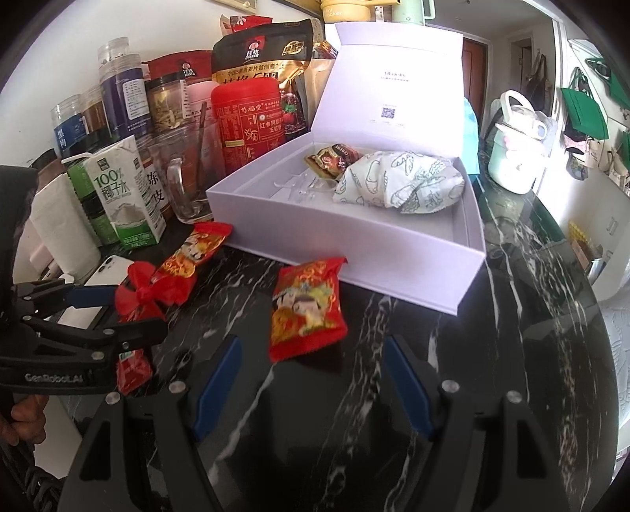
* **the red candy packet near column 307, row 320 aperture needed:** 42 mm
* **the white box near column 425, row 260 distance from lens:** 142 mm
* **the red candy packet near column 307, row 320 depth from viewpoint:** 136 mm
